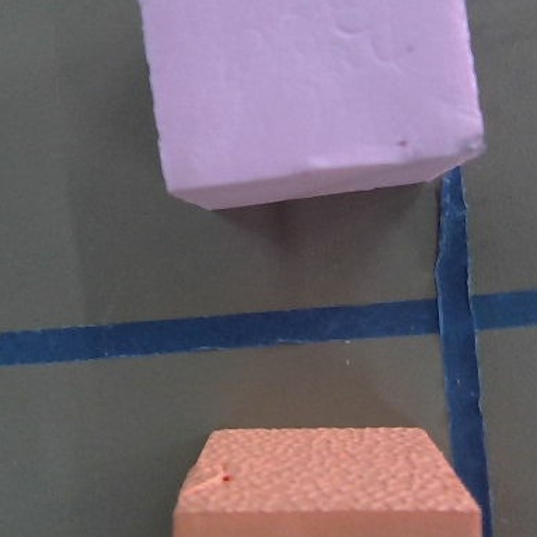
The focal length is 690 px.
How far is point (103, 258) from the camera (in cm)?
17.4
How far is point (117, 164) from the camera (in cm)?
17.5
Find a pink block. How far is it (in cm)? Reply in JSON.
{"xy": [300, 48], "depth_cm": 11.6}
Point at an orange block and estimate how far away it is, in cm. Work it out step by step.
Pixel: (330, 504)
Edges: (177, 504), (476, 504)
Apparent size = 476 - 177 = 299 px
Physical size ~ 5.1 cm
Distance = focal length * physical size / apparent size = 690 * 5.1 / 299 = 11.8 cm
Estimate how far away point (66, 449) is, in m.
0.174
